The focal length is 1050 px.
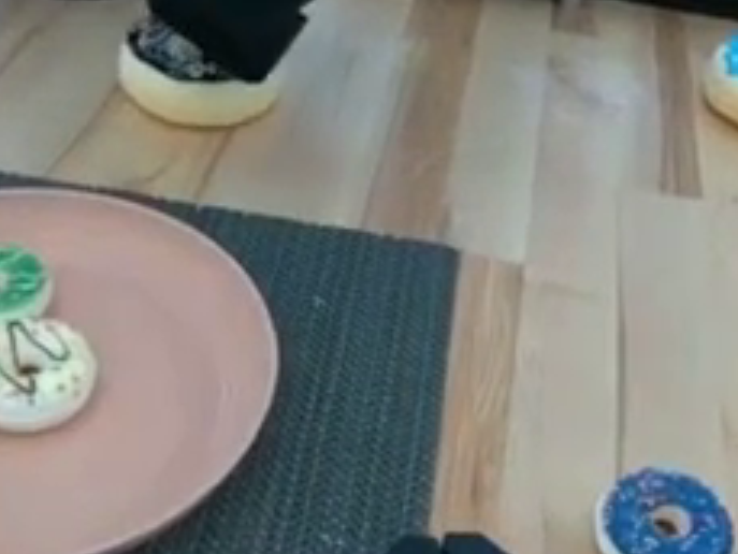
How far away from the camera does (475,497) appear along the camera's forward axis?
0.385m

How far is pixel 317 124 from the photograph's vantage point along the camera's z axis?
22.38 inches

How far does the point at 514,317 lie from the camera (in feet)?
1.533

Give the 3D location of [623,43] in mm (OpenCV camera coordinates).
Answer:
(159, -144, 678)

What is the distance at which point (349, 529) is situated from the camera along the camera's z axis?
36.6 cm

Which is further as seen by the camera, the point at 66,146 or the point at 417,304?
the point at 66,146

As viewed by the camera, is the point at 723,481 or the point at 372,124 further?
the point at 372,124

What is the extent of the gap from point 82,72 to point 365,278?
21.9cm

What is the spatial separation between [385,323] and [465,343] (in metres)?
0.036

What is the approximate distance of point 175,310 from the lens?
430 millimetres

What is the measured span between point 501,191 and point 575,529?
0.211 m

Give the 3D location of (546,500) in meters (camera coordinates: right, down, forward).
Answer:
(0.067, 0.084, 0.388)

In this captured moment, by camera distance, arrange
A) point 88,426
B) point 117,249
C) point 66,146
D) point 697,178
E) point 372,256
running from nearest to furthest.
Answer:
point 88,426
point 117,249
point 372,256
point 66,146
point 697,178

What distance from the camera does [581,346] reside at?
18.00 inches

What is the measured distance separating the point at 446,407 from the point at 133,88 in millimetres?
253

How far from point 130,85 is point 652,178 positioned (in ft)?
0.912

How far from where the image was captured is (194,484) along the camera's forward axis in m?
0.348

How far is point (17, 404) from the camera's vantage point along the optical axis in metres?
0.367

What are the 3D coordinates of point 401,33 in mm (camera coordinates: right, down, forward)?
(19, -146, 657)

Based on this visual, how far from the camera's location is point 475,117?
592mm

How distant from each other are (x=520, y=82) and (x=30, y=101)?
0.275 meters

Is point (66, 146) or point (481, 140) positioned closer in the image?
point (66, 146)

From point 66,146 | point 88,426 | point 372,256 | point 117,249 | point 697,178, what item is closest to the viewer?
point 88,426
